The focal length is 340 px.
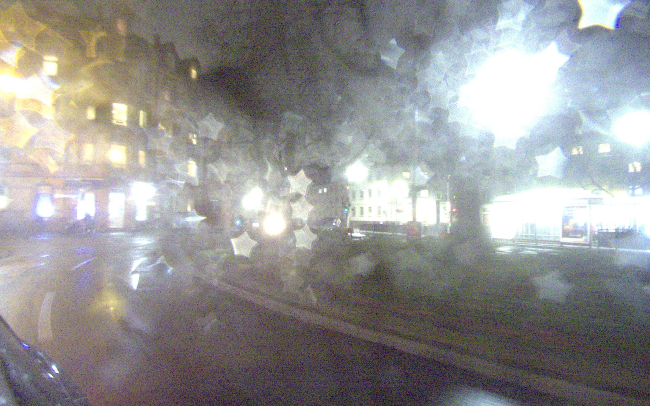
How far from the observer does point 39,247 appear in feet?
52.0

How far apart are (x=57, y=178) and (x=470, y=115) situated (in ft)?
108

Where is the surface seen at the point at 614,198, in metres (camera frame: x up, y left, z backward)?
(0.22, -19.60, -22.44)

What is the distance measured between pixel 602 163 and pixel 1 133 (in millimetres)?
69443

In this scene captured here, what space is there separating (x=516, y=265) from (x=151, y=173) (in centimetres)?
3273

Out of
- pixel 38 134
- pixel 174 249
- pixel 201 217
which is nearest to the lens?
pixel 174 249

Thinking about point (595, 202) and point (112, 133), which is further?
point (112, 133)

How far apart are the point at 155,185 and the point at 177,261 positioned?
23.3m

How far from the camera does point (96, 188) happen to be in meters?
28.1

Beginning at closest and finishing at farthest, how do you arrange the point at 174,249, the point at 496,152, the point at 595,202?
the point at 174,249 → the point at 595,202 → the point at 496,152

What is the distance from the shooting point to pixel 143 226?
102ft

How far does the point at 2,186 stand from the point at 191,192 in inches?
599

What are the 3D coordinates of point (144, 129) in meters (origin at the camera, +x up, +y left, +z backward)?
(6.63, 16.50, -31.79)

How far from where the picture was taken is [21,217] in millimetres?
27703

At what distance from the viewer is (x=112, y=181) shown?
28643 millimetres

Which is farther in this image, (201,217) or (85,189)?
(201,217)

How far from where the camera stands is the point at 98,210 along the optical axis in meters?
28.1

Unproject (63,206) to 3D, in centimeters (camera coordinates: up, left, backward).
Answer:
(-36, 2114, -2785)

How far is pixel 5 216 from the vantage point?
90.6 ft

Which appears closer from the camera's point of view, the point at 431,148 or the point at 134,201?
the point at 134,201

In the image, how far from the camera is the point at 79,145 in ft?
92.6

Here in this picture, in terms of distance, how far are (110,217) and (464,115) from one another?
3044 centimetres

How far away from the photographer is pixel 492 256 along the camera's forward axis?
6.28 meters
